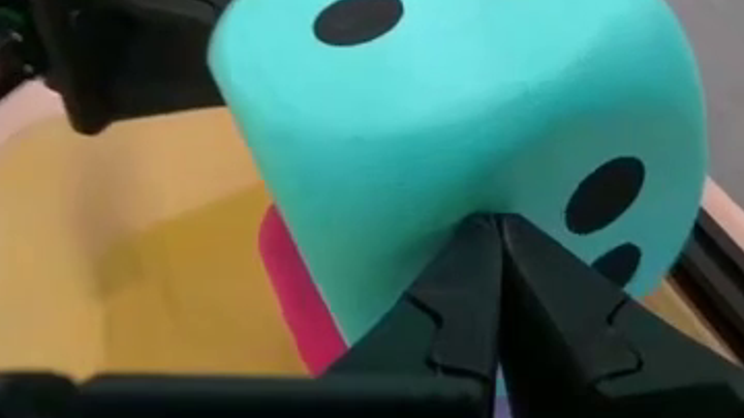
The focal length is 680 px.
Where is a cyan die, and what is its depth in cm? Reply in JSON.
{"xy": [455, 67], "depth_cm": 10.4}
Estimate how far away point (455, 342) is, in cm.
6.4
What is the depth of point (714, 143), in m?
1.423
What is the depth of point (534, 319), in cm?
7.6
